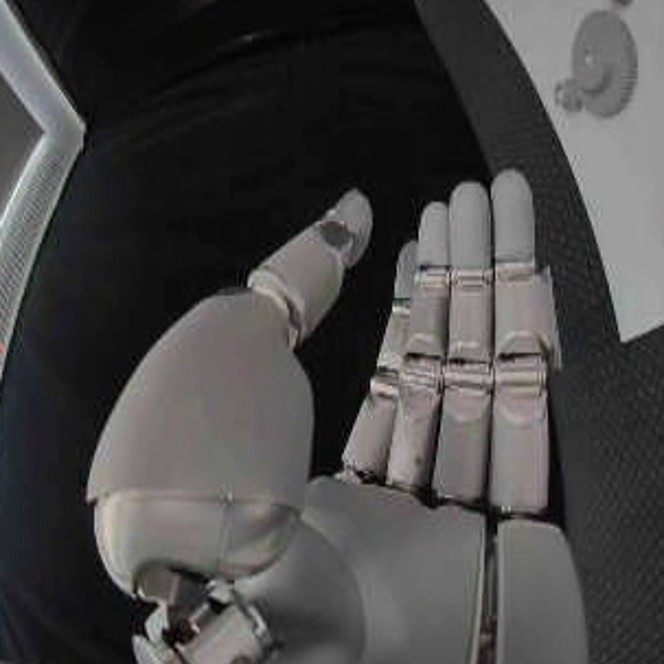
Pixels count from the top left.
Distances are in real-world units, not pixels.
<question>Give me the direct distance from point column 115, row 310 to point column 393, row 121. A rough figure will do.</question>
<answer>About 0.95 meters</answer>
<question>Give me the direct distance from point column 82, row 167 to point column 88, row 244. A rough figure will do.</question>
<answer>About 0.52 meters</answer>
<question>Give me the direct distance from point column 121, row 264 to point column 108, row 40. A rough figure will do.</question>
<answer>About 0.87 meters</answer>
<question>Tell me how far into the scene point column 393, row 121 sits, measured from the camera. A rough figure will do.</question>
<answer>About 0.78 meters</answer>
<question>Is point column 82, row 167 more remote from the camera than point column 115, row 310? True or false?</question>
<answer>True</answer>
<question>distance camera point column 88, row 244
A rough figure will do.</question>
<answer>About 0.88 meters</answer>
